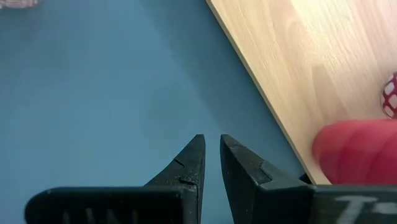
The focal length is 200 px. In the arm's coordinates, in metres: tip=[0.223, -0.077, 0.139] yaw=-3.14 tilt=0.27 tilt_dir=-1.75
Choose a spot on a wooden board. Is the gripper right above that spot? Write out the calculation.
Wooden board: pixel (310, 68)
Going straight down, the gripper lands at: (200, 116)
Offset right in the image ~ 0.114 m
Offset up in the image ~ 0.056 m
Image right, in the arm's axes = (cos(yaw), sin(yaw)) = (cos(-3.14), sin(-3.14)) = (-1.000, -0.002)
Image up, in the arm's axes = (-sin(yaw), cos(yaw)) = (0.002, -1.000)
Move = offset right * image right + offset up * image up = 0.114 * (-1.000, -0.002) + 0.056 * (0.002, -1.000) = (-0.114, -0.056) m
New position = tip + move = (0.223, -0.077) + (-0.114, -0.056) = (0.109, -0.133) m
Distance to move = sqrt((-0.114)**2 + (-0.056)**2) = 0.127 m
Lined up (within 0.02 m)? 0.127 >= 0.02, so no
